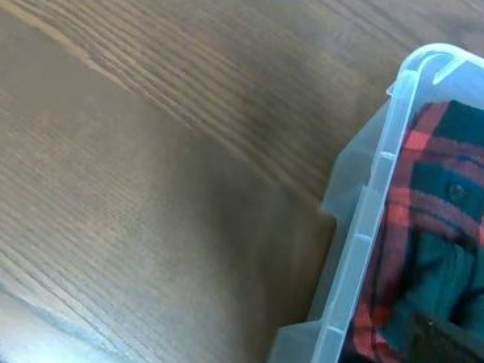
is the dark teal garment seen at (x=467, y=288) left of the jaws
no
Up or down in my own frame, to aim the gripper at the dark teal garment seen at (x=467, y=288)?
down
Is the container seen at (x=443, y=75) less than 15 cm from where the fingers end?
no
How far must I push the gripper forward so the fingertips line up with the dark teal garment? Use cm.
10.5
